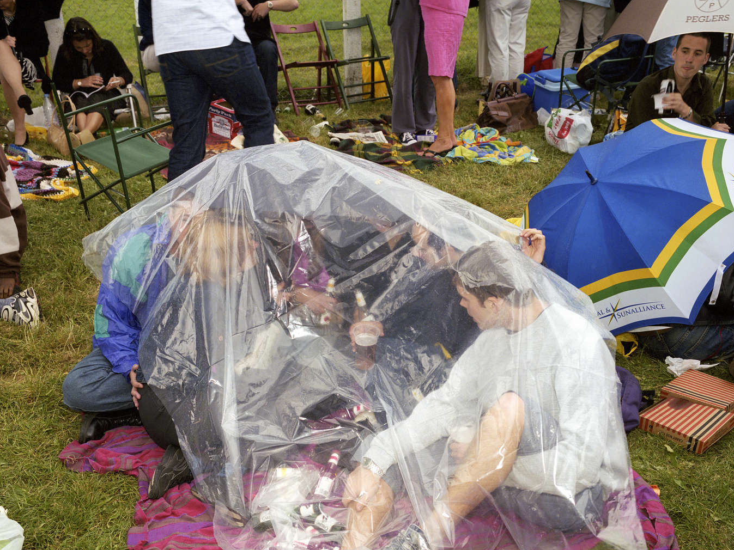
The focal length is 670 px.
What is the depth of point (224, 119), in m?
5.68
